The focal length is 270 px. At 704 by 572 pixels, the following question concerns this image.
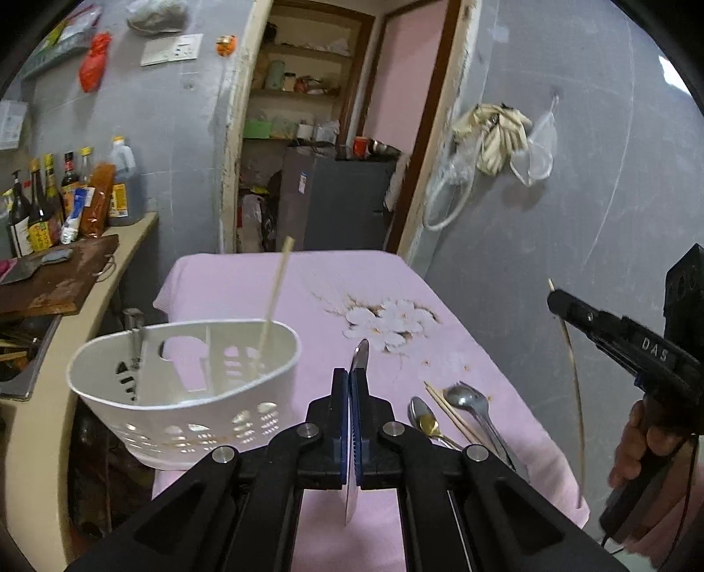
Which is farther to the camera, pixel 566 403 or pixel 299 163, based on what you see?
pixel 299 163

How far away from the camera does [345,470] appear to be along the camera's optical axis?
67mm

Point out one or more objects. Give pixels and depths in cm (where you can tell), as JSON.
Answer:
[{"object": "white utensil basket", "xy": [184, 396]}, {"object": "doorway", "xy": [316, 132], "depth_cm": 168.8}, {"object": "pink flowered cloth", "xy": [396, 317], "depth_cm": 45.8}, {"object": "table knife", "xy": [360, 354], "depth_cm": 13.2}, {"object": "chopstick", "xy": [577, 396]}, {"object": "cutting board", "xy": [56, 277]}]

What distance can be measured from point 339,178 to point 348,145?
34.19 inches

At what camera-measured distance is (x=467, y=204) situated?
914 millimetres

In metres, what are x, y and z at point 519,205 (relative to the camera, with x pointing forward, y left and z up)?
(0.708, -0.560, 0.328)

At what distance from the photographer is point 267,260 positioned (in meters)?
0.502

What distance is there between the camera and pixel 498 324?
0.846 m

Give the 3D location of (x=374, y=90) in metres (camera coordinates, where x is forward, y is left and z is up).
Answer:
(1.435, -0.185, 1.501)

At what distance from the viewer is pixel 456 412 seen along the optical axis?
12.19 inches

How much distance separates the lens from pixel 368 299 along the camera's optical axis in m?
0.482

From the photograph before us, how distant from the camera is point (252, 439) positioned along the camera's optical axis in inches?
8.00

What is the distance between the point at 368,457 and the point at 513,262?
90.3 centimetres

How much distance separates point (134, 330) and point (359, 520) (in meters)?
0.249

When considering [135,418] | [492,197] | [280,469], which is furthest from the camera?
[492,197]

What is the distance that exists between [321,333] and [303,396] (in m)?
0.113

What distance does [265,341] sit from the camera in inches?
8.28

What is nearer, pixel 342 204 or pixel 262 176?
pixel 342 204
